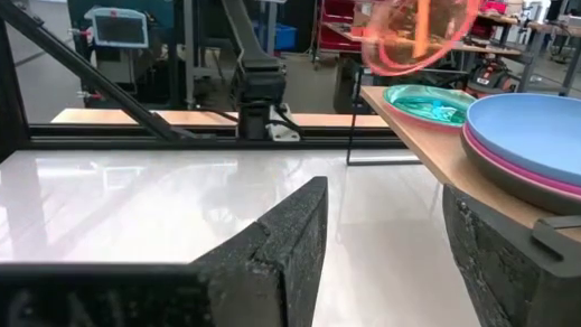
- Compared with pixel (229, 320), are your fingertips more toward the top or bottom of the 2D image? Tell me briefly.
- The fingertips are closer to the top edge than pixel (229, 320).
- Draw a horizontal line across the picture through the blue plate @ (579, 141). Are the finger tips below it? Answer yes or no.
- Yes.
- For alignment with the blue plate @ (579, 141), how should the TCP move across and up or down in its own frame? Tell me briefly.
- Go 23.1 cm right and 9.0 cm down.
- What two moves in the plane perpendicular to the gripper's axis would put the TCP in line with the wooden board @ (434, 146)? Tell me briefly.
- It's 8.8 cm right and 10.6 cm down.
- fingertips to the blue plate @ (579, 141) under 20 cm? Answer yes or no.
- no
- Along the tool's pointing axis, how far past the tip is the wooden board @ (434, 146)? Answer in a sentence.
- The axial distance from the jaws to the wooden board @ (434, 146) is 27.6 cm.
